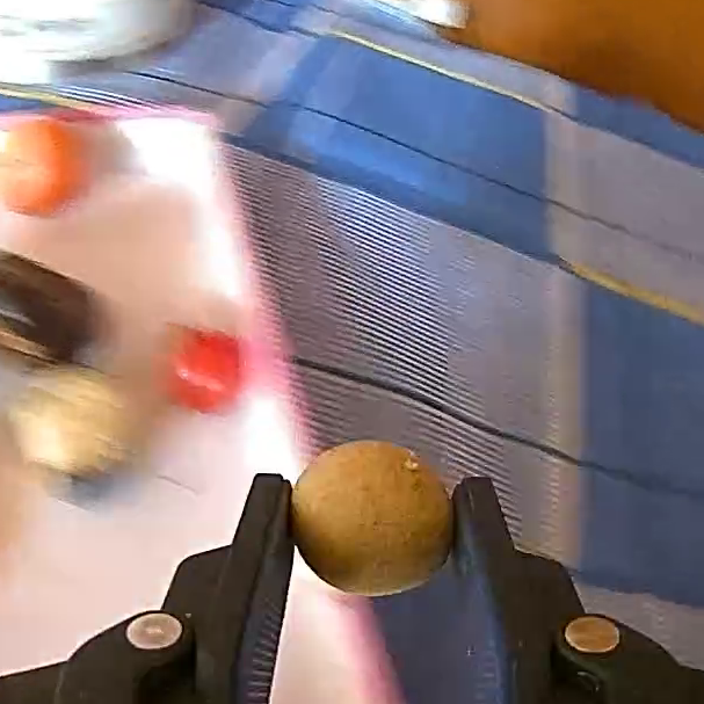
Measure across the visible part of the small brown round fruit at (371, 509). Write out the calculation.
True span ~ 2.5 cm
Edges: (371, 441), (371, 595)
Span in pixels = 595 - 441 = 154 px
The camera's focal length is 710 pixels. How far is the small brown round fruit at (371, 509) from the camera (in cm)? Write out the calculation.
Depth = focal length * true span / span in pixels = 710 * 2.5 / 154 = 11.5 cm
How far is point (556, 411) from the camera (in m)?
0.258
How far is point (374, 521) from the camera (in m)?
0.105
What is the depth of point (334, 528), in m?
0.105
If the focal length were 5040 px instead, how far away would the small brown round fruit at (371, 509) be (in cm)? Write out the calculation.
Depth = focal length * true span / span in pixels = 5040 * 2.5 / 154 = 81.8 cm
